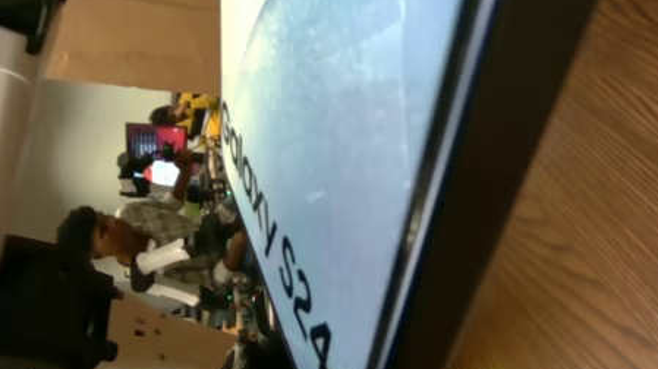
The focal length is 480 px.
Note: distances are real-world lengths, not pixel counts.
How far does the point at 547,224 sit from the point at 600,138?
0.077m

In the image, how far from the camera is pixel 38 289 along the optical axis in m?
0.268

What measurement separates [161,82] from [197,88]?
0.194 feet

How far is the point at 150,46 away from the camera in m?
0.745

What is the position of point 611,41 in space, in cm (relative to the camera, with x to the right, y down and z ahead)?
(19.2, -9.7, 34.1)

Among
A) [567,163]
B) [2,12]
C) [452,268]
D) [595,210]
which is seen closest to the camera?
[452,268]

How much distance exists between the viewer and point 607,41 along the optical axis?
0.345 meters

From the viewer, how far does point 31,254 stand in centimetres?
27.4

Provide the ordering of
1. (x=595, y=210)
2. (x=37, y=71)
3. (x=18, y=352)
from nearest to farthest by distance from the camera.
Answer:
1. (x=37, y=71)
2. (x=18, y=352)
3. (x=595, y=210)

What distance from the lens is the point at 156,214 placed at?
6.372 ft

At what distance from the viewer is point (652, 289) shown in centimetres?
30.4

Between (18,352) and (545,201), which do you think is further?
(545,201)

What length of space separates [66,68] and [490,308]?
2.290 ft

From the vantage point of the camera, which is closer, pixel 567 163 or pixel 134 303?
pixel 134 303

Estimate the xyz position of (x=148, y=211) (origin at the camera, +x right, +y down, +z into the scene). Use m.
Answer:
(-0.757, 0.114, 1.937)

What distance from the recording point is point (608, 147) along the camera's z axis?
0.339m

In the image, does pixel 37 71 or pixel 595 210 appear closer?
pixel 37 71

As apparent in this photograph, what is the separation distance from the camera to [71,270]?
29.2 cm

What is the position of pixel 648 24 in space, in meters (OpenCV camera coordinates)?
(0.200, -0.101, 0.318)

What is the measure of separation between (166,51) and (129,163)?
175.4 centimetres

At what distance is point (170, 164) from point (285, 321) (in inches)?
98.70

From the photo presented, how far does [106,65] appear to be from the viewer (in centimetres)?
74.0

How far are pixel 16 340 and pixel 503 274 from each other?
0.374 metres
